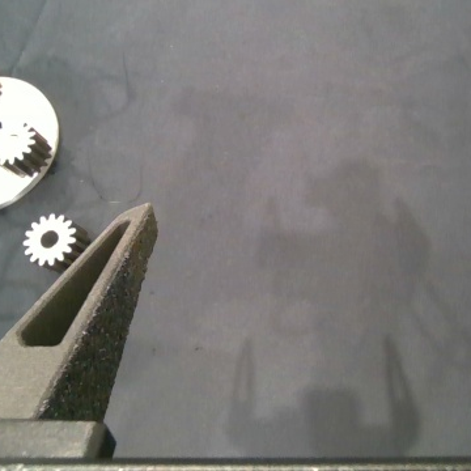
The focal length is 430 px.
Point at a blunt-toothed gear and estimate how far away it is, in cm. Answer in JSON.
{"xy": [17, 145], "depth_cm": 35.2}
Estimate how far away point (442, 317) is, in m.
0.319
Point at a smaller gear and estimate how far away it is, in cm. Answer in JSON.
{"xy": [55, 237], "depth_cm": 33.8}
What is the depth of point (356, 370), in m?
0.311
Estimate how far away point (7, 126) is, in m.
0.364
